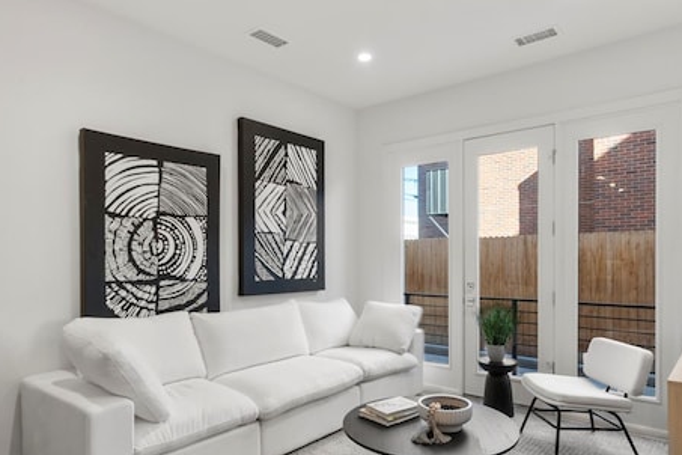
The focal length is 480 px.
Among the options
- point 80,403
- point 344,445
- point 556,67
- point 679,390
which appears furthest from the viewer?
point 556,67

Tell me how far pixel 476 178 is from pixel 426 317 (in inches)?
55.4

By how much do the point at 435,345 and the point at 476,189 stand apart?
1.54 meters

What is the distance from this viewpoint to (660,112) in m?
3.45

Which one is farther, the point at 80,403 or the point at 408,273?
the point at 408,273

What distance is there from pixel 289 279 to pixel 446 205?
1.63 m

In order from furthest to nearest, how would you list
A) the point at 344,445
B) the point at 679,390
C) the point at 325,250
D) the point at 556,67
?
1. the point at 325,250
2. the point at 556,67
3. the point at 344,445
4. the point at 679,390

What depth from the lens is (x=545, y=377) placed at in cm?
328

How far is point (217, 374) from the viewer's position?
3251 mm

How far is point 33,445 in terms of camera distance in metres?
2.53

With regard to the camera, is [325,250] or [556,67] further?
[325,250]

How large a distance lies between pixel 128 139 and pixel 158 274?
93 centimetres

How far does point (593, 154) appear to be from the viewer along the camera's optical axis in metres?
3.74

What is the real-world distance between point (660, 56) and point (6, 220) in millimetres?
4355

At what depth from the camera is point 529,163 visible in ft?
13.3

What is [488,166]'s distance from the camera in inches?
170

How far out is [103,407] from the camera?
215 centimetres

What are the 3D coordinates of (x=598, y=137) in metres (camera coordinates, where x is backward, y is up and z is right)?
(-3.72, 0.68, 1.99)

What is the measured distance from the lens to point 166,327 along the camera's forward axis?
3131 mm

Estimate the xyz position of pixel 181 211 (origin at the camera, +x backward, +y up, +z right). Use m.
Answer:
(-3.55, 0.11, -1.16)

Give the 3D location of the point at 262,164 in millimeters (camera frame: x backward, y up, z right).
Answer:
(-4160, 523, -664)

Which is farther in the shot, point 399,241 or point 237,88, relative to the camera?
point 399,241

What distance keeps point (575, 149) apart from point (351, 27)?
198 centimetres
